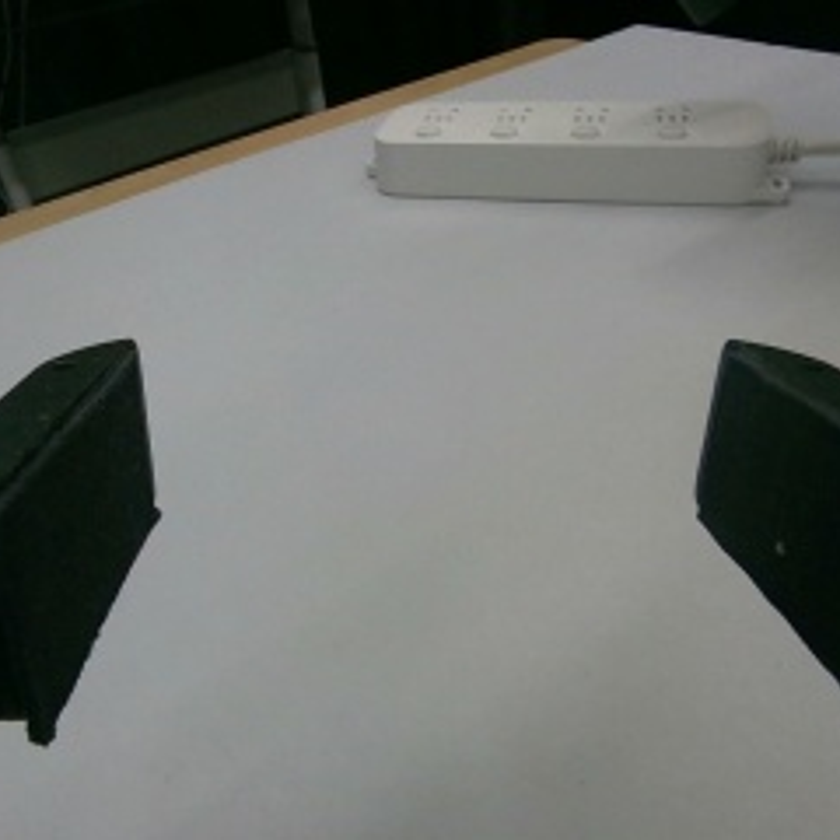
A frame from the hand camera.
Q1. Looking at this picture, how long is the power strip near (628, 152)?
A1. about 0.198 m

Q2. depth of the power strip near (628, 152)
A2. about 0.373 m

